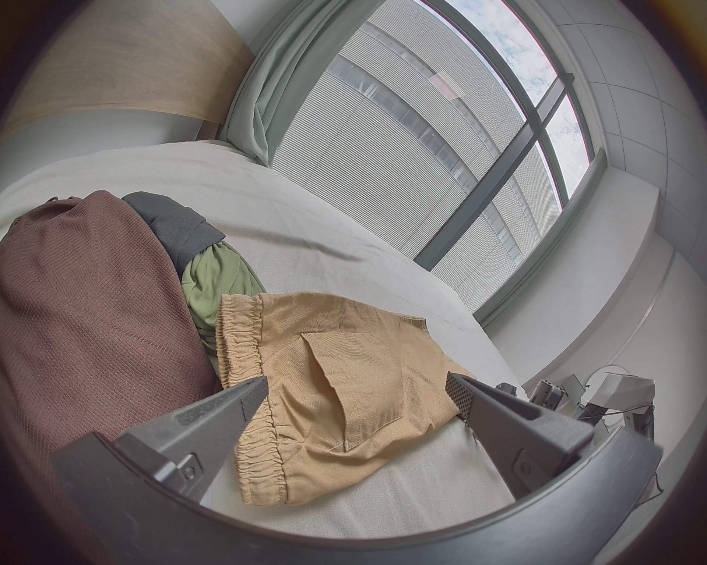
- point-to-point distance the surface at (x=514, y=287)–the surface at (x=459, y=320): 49 inches
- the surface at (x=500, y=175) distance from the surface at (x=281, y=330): 62 inches
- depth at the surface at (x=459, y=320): 33 inches
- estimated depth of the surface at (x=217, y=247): 8 inches
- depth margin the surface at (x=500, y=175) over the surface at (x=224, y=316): 35 inches
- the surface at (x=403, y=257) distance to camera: 44 inches
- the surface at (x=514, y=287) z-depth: 59 inches
